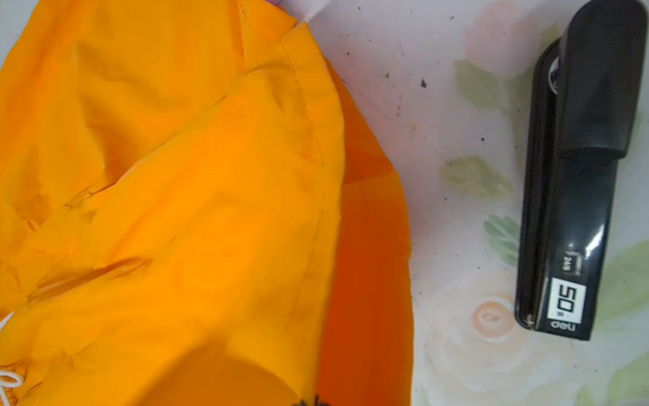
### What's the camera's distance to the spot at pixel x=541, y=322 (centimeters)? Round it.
Approximately 18 centimeters

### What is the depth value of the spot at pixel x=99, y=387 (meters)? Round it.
Approximately 0.31 meters

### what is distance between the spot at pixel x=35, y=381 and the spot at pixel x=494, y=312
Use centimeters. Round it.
Approximately 44 centimeters

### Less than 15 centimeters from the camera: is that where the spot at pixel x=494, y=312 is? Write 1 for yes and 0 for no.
0

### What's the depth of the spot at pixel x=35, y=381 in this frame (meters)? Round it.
Approximately 0.35 meters

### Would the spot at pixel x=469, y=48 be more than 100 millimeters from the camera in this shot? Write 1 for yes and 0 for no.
1

